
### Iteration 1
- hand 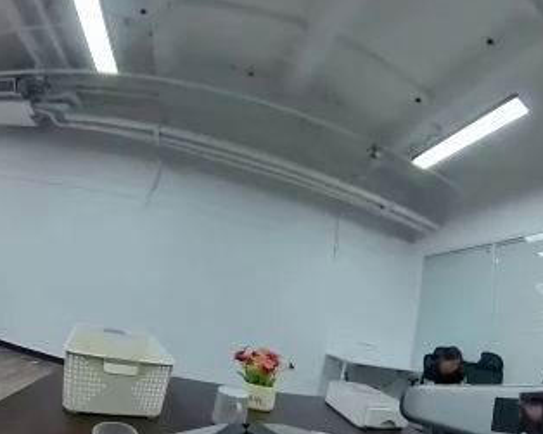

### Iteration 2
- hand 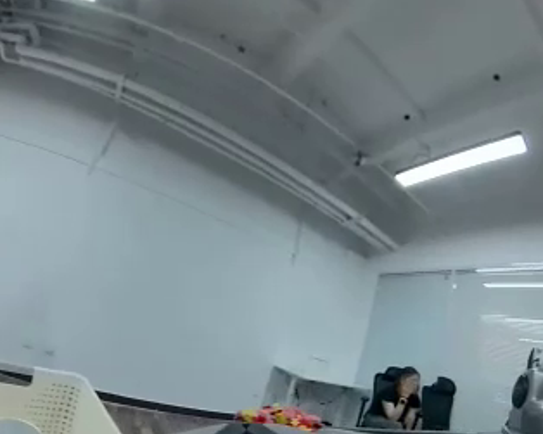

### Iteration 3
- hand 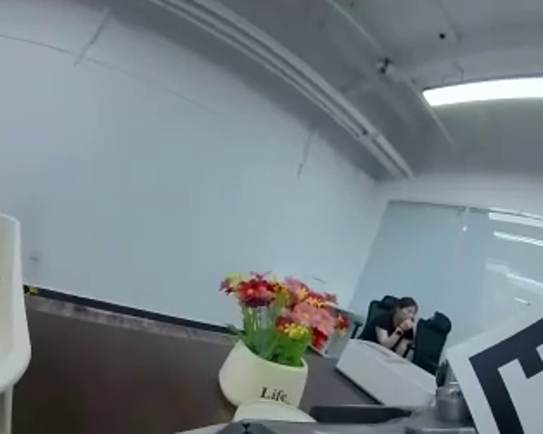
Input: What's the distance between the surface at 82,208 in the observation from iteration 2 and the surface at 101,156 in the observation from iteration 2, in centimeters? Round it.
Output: 57 cm or so.

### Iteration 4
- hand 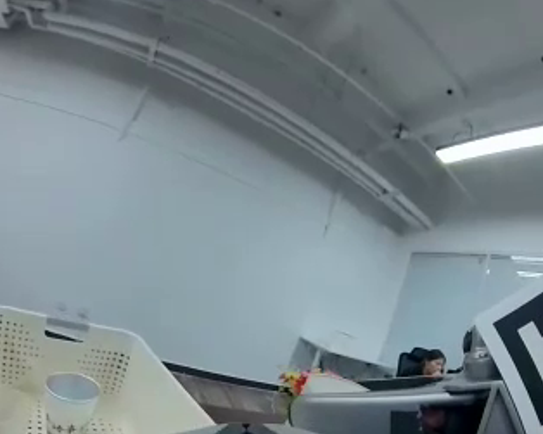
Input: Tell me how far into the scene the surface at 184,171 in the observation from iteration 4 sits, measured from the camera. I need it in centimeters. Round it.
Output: Roughly 257 cm.
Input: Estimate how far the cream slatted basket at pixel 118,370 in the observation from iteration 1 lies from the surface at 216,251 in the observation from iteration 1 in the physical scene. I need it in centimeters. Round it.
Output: It comes to 260 cm.
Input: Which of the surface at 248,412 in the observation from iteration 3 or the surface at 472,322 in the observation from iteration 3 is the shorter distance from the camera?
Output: The surface at 248,412 in the observation from iteration 3 is closest.
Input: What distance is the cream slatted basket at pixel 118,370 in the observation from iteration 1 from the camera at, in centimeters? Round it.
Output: The cream slatted basket at pixel 118,370 in the observation from iteration 1 sits about 40 cm away.
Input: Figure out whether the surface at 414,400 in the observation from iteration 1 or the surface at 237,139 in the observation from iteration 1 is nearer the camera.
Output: The surface at 414,400 in the observation from iteration 1 is closer.
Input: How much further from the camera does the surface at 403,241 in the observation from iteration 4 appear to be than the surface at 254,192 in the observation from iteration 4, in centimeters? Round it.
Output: Close to 86 cm.
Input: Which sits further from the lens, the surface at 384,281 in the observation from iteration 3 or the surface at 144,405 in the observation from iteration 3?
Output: The surface at 384,281 in the observation from iteration 3 is the more distant one.
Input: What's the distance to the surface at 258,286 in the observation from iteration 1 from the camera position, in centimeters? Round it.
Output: Its depth is about 298 cm.
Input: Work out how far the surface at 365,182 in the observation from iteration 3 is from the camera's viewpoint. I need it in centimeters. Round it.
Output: The depth is 368 cm.
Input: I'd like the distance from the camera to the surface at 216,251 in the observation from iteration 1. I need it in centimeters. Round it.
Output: 298 cm, roughly.
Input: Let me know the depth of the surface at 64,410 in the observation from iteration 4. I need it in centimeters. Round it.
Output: The surface at 64,410 in the observation from iteration 4 sits about 19 cm away.
